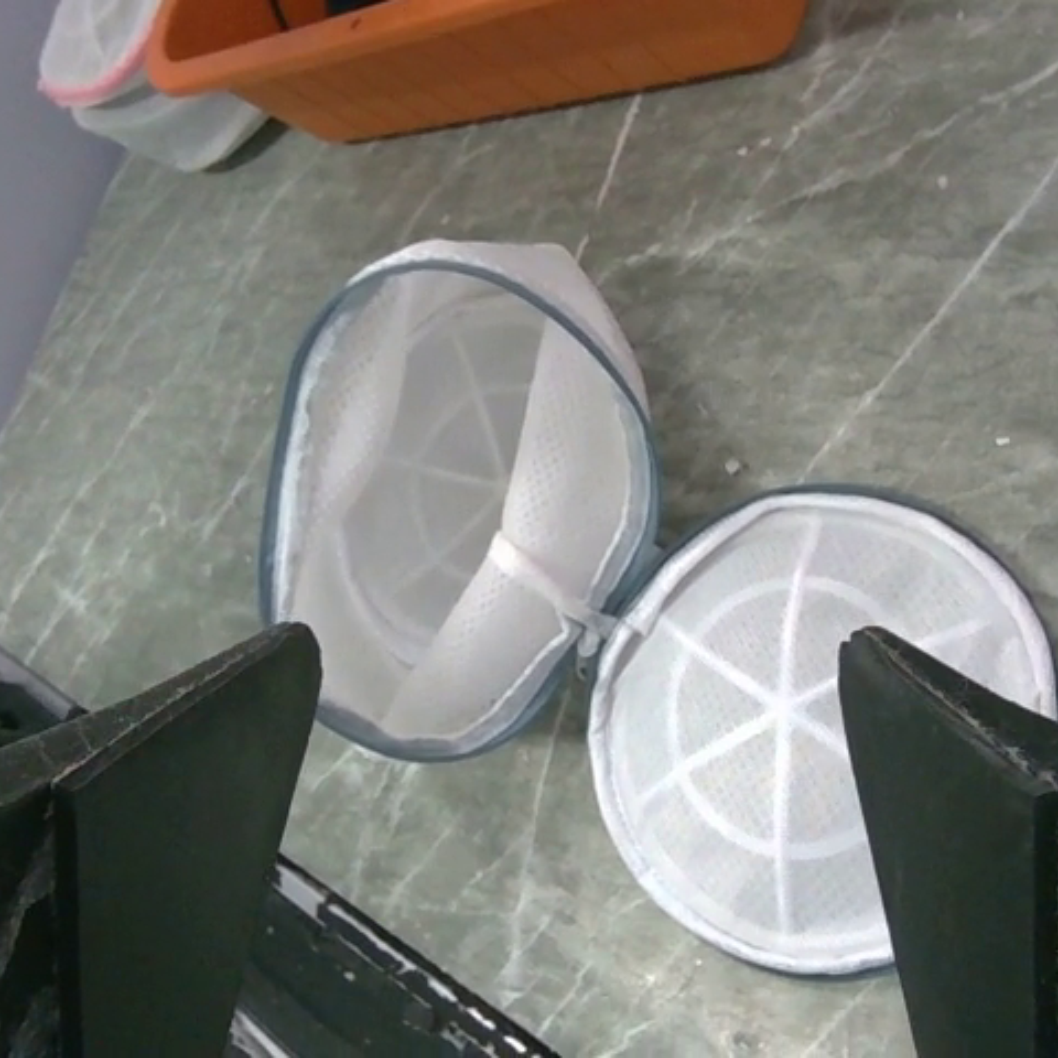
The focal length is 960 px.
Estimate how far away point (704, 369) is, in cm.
39.0
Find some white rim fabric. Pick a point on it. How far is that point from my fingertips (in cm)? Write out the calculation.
Where the fingertips would meet: pixel (577, 645), depth ≈ 14.9 cm
White rim fabric: pixel (724, 781), depth ≈ 31.5 cm
Ahead = object depth − fingertip depth = 31.5 − 14.9 = 16.6 cm
Right of the fingertips ≈ 4.2 cm
Down from the fingertips ≈ 6.6 cm
Total distance = √(ahead² + right² + down²) = √(16.6² + 4.2² + 6.6²) = 18.4 cm
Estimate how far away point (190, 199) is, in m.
0.668
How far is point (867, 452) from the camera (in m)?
0.342
